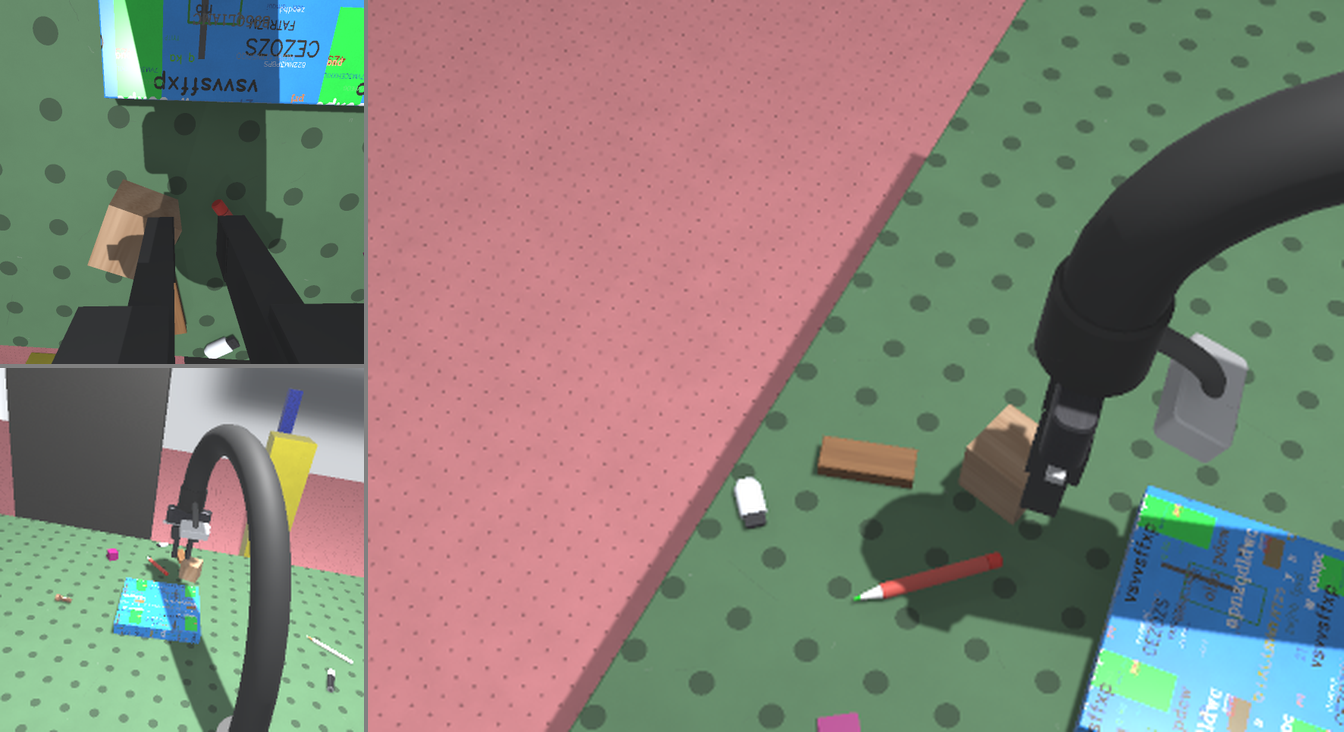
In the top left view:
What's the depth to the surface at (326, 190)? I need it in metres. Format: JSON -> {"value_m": 0.189}
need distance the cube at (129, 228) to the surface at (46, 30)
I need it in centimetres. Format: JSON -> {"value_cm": 13.6}
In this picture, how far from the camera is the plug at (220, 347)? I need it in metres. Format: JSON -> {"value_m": 0.234}
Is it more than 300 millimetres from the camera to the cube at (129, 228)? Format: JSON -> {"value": false}
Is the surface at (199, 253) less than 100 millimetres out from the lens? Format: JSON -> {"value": false}
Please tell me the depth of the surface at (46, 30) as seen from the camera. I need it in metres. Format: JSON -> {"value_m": 0.137}
